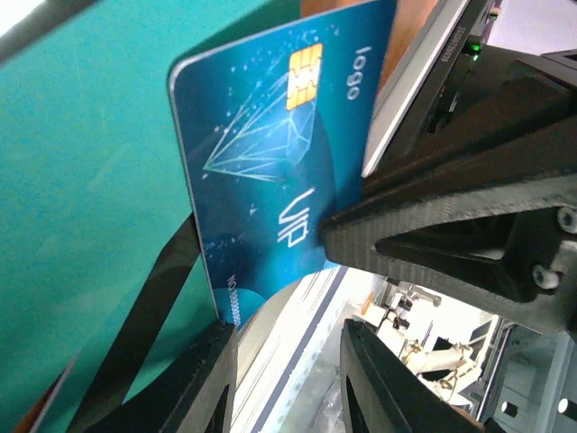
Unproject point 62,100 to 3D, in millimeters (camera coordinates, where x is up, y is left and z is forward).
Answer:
(12, 25, 39)

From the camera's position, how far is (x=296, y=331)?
162 millimetres

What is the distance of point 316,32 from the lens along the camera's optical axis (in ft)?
0.21

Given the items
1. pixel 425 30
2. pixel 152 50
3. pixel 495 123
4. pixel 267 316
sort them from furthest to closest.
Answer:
1. pixel 425 30
2. pixel 267 316
3. pixel 495 123
4. pixel 152 50

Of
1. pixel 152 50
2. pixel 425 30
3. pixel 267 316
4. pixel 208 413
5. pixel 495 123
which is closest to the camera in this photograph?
pixel 152 50

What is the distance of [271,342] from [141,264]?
89mm

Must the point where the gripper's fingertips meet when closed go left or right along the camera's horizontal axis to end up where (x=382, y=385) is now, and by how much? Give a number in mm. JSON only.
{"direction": "right", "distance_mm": 17}

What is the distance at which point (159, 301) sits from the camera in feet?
0.23

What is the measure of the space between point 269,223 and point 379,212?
0.102ft

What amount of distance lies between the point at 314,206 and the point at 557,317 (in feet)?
0.26

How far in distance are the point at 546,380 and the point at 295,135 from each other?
3.44m

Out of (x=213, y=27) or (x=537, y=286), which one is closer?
(x=213, y=27)

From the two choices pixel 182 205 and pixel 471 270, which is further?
pixel 471 270

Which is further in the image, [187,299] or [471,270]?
[471,270]

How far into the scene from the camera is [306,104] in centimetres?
7.3

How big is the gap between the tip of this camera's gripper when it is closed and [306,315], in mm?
72

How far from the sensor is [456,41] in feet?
0.68

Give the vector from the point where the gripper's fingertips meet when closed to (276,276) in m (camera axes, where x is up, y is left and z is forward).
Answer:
(0.015, 0.003, 0.010)

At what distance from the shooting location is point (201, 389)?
0.07 metres

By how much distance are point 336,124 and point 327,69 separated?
1.6 cm

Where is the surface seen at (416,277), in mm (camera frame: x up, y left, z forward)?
(-20, -41, 109)

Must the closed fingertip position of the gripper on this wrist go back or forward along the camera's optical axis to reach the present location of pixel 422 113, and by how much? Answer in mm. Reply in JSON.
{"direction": "forward", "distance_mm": 95}

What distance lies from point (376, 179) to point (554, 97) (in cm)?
5.0

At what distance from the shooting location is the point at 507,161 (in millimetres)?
84

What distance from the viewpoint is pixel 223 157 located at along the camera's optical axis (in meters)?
0.07

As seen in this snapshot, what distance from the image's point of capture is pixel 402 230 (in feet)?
0.32

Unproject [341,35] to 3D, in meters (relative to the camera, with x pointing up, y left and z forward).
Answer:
(0.035, -0.011, 0.069)
